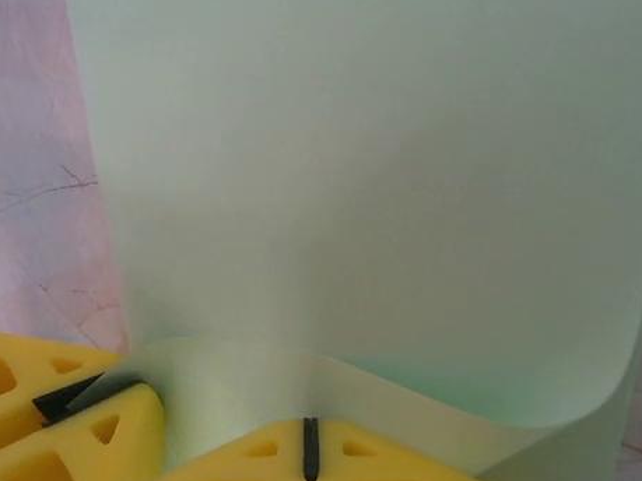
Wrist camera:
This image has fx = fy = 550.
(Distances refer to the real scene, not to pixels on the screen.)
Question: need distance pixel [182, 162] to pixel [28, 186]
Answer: 2in

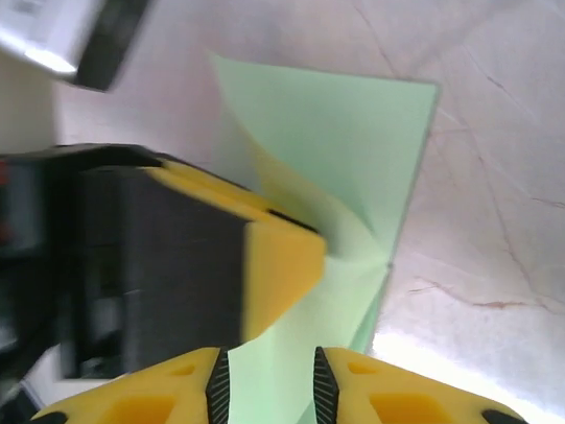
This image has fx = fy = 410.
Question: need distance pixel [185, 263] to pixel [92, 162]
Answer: 2in

